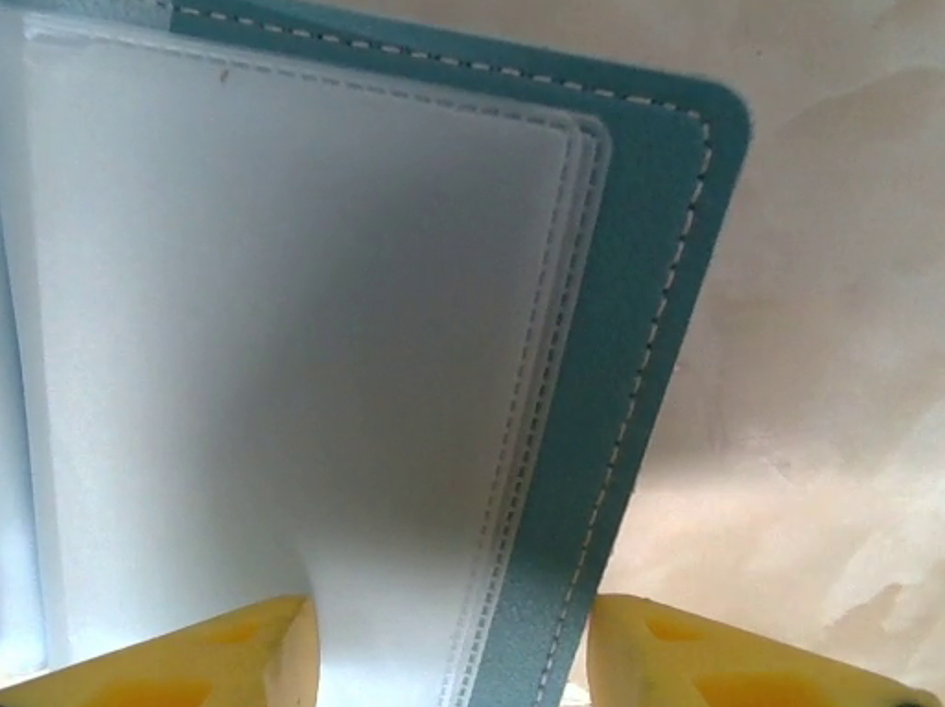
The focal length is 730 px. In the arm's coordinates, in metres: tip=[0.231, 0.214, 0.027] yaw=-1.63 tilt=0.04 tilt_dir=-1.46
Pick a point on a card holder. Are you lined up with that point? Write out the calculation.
Card holder: pixel (315, 291)
Where the gripper would land: (452, 604)
Gap right in the picture ≈ -0.016 m
Gap up in the picture ≈ 0.043 m
Picture right, in the arm's axes = (cos(yaw), sin(yaw)) = (cos(-1.63), sin(-1.63)) = (-0.059, -0.998)
Picture up, in the arm's axes = (-sin(yaw), cos(yaw)) = (0.998, -0.059)
Move = gap right × picture right + gap up × picture up = -0.016 × (-0.059, -0.998) + 0.043 × (0.998, -0.059) = (0.044, 0.013) m
Target = tip + move = (0.231, 0.214) + (0.044, 0.013) = (0.275, 0.227) m
Distance to move = √(0.044² + 0.013²) = 0.046 m
Lined up (within 0.02 m)? 0.046 ≥ 0.02, so no
